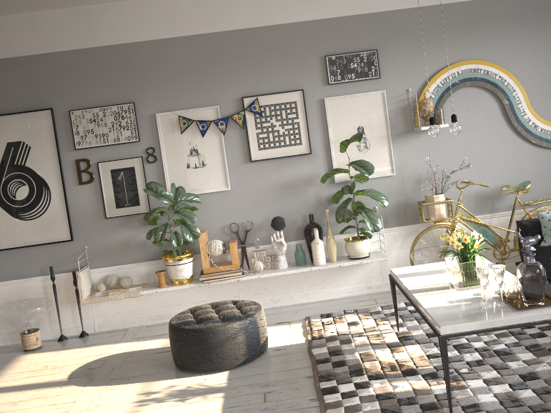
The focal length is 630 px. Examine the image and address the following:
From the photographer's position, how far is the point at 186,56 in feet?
19.0

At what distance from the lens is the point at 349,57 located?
228 inches

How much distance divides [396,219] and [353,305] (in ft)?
3.04

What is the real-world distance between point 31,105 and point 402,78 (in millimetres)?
3433

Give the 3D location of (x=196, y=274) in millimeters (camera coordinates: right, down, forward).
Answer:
(-737, 639, 6043)

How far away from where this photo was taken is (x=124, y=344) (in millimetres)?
5564

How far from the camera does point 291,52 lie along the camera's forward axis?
5805 millimetres

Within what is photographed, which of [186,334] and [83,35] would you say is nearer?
[186,334]

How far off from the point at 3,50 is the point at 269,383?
3.87m

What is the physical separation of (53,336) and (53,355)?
54cm

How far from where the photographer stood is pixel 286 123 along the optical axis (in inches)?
231

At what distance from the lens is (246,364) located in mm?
4671

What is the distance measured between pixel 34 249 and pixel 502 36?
4804mm

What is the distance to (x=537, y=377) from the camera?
3693 millimetres

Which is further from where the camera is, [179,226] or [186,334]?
[179,226]

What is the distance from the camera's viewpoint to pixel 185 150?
5888mm

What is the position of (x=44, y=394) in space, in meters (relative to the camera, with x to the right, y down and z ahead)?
(-1.64, 1.33, 4.66)

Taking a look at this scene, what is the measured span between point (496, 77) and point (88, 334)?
177 inches

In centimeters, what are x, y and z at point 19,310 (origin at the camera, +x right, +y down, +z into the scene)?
(-220, 89, 561)

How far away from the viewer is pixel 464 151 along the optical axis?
592 centimetres

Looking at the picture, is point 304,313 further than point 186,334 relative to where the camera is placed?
Yes
